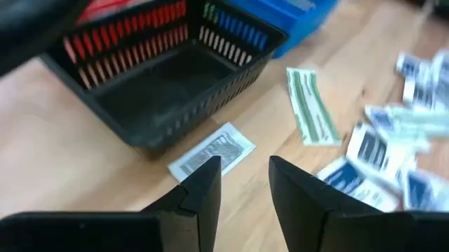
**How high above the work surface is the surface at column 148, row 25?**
around 3.5 cm

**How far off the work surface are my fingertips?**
around 5.3 cm

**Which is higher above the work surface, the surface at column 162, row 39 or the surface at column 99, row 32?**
the surface at column 99, row 32

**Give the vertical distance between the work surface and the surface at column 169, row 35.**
around 1.9 cm

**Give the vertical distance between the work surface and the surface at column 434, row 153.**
around 0.0 cm

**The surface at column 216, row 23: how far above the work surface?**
around 3.2 cm

